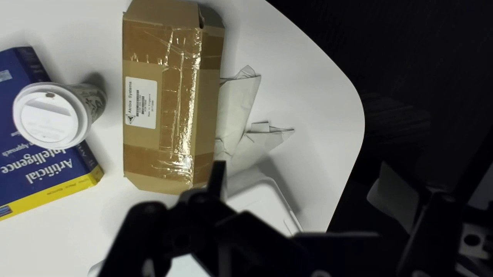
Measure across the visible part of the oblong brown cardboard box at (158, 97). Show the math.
Physical span ≈ 14.4 cm
Endpoints: (123, 97), (218, 97)
Apparent span = 218 - 123 = 95 px
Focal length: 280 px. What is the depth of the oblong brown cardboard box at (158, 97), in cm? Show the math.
Distance = focal length * physical span / apparent span = 280 * 14.4 / 95 = 42.4 cm
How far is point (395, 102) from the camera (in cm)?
132.7
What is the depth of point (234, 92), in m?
0.481
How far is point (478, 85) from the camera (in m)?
1.320
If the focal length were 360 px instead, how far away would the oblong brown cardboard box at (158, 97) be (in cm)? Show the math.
Distance = focal length * physical span / apparent span = 360 * 14.4 / 95 = 54.6 cm
